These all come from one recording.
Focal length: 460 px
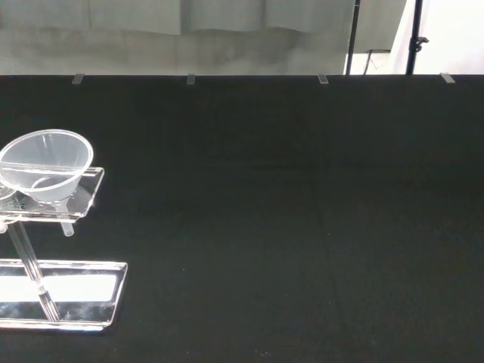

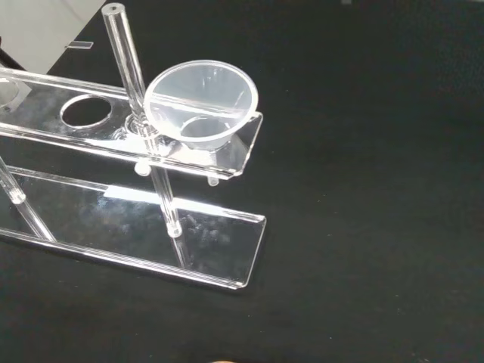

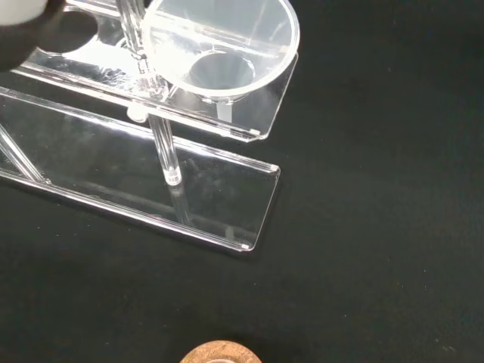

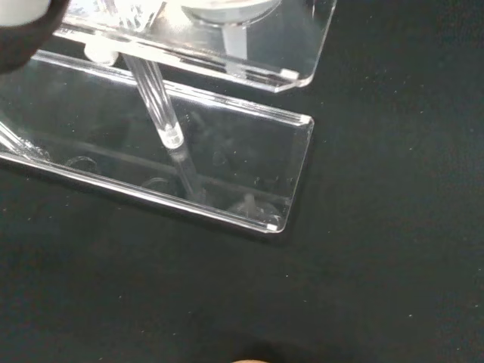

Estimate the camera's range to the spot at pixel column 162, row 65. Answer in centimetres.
38.6 centimeters, roughly.
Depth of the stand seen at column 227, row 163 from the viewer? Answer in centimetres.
34.8 centimeters.
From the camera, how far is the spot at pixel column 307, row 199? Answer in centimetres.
It's roughly 33.7 centimeters from the lens.
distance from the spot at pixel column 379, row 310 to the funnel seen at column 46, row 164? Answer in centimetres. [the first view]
Around 43.1 centimeters, point to point.
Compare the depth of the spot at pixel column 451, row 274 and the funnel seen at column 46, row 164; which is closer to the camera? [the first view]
The funnel seen at column 46, row 164 is closest.
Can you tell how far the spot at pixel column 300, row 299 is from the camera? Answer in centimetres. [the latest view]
I'd estimate 31.2 centimeters.
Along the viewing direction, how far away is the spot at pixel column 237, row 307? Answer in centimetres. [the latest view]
Depth: 31.1 centimeters.
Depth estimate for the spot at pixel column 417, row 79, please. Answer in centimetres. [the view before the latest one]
Roughly 53.7 centimeters from the viewpoint.
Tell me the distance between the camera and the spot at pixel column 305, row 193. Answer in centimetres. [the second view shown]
Roughly 58.0 centimeters from the viewpoint.
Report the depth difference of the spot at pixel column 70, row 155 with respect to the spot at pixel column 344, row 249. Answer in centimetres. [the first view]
Something like -18.1 centimeters.
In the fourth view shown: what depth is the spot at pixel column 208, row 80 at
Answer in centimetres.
The camera is 37.9 centimeters from the spot at pixel column 208, row 80.
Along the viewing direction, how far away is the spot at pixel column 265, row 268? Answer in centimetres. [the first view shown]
Its depth is about 63.3 centimeters.
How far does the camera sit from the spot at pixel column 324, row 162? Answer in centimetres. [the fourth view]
Roughly 34.8 centimeters.
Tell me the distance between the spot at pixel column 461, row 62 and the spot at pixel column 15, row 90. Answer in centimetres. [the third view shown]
About 51.4 centimeters.
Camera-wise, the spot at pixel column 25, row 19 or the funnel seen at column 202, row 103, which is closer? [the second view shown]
The funnel seen at column 202, row 103 is nearer the lens.
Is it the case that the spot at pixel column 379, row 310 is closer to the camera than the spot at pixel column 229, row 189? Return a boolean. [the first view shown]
true
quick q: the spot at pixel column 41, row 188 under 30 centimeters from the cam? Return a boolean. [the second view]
false
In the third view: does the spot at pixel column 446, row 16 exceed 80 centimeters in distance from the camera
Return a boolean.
false
